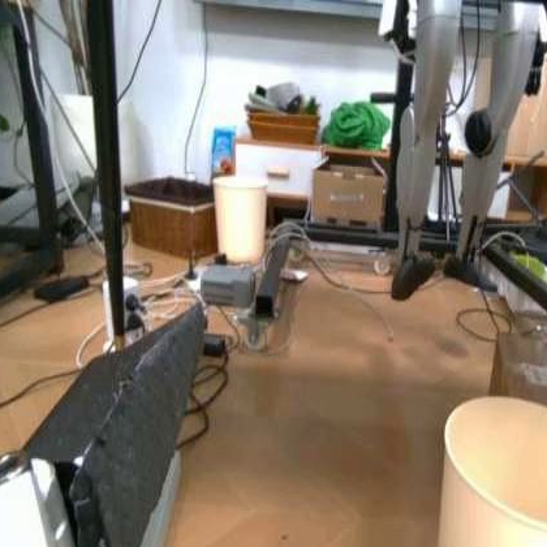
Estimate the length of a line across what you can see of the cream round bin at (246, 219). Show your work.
True span ≈ 20.8 cm
Edge pixels: (216, 219), (265, 219)
Span in pixels = 265 − 216 = 49 px
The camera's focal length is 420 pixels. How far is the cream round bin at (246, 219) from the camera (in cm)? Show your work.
Depth = focal length × true span / span in pixels = 420 × 20.8 / 49 = 178.3 cm
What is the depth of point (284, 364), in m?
1.237
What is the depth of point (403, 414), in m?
1.077
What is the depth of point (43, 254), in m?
1.583
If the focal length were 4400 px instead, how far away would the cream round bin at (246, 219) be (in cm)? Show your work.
Depth = focal length × true span / span in pixels = 4400 × 20.8 / 49 = 1867.8 cm
